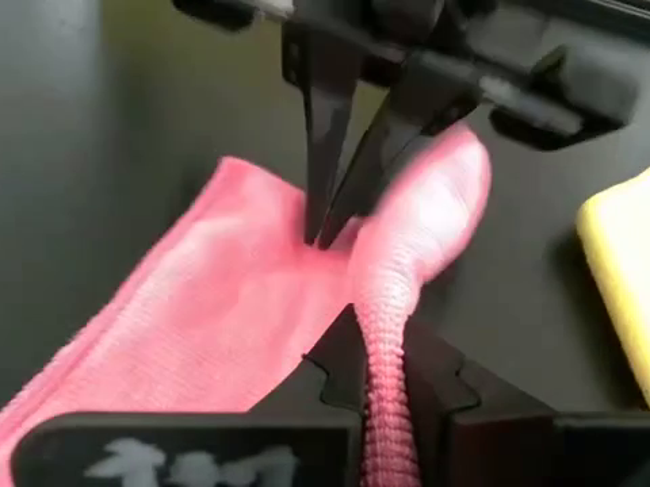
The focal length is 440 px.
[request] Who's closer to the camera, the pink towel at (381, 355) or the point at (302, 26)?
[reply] pink towel at (381, 355)
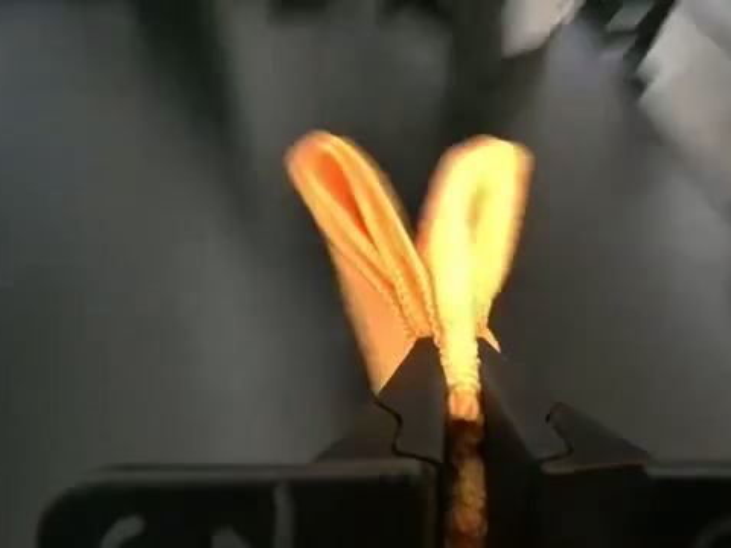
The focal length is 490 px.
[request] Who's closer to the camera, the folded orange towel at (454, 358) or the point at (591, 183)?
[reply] folded orange towel at (454, 358)
